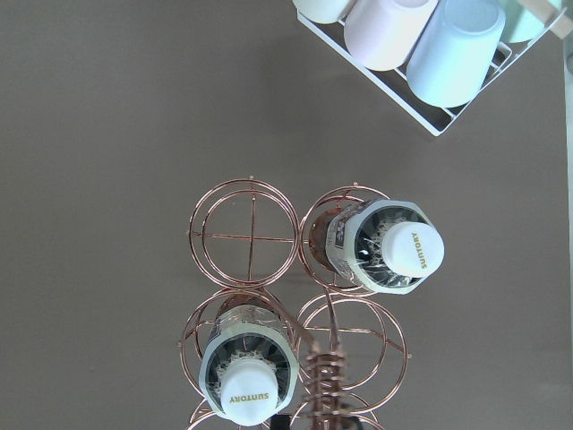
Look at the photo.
how much behind the surface at (365, 212) is the surface at (420, 356)
[1] 17.7 cm [2] 31.2 cm
=> 1
Looking at this photo, what's the depth of the surface at (271, 227)?
[1] 13.6 cm [2] 49.6 cm [3] 7.1 cm [4] 25.9 cm
=> 2
What is the distance between the camera and the surface at (127, 202)?
[1] 50.4 cm [2] 96.3 cm [3] 184.1 cm
=> 1
So how far away from us is the surface at (68, 147) in this picture?
[1] 51.0 cm [2] 14.5 cm [3] 27.2 cm
=> 1
Are the camera and the surface at (12, 270) separated by more than 30 cm?
[1] Yes [2] No
=> 1
Find the distance between the surface at (29, 35) and the camera.
[1] 22.4 cm [2] 34.1 cm [3] 52.0 cm
=> 3
Measure the straight-line distance from the surface at (271, 227) to the surface at (420, 356).
[1] 22.9 cm [2] 171.6 cm [3] 44.8 cm [4] 87.7 cm
=> 1
